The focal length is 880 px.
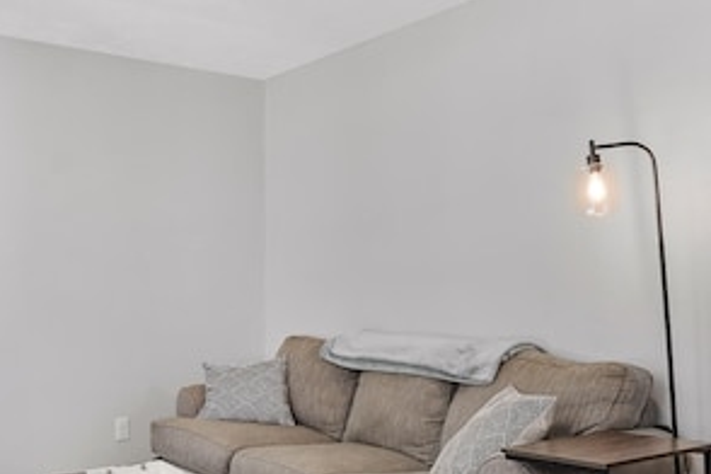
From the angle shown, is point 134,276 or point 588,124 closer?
point 588,124

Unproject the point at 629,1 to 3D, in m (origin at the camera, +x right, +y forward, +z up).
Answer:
(1.06, 3.66, 0.92)

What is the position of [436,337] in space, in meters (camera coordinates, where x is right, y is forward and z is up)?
(0.38, 4.24, -0.49)

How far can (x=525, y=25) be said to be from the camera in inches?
160

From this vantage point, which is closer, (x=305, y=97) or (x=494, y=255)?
(x=494, y=255)

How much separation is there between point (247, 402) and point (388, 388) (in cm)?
79

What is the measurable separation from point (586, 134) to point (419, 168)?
3.24 feet

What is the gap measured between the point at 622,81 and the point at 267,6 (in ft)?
5.62

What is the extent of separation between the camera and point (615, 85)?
145 inches

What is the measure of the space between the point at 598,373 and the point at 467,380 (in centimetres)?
61

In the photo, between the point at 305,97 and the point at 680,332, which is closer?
the point at 680,332

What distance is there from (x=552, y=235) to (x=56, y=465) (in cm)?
293

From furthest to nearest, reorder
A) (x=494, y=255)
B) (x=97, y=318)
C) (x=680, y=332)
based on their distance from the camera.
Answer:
(x=97, y=318), (x=494, y=255), (x=680, y=332)

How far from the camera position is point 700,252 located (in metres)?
3.38

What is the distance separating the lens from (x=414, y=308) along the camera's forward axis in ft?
14.8

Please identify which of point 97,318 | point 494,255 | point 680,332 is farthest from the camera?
point 97,318

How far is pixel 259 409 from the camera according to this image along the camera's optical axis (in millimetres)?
4410

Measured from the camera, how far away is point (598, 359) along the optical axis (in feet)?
12.0

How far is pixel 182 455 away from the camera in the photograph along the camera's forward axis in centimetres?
413

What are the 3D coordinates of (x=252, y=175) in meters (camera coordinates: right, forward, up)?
(-0.67, 5.66, 0.39)

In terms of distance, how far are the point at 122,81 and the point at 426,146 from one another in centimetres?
188

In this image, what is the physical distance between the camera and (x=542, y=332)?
12.7ft

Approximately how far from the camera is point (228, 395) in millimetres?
4460
